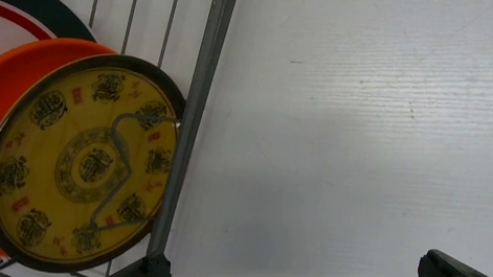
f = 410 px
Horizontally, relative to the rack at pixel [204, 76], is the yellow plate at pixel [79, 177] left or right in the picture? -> left
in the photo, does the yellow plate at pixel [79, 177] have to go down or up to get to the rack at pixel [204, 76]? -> up
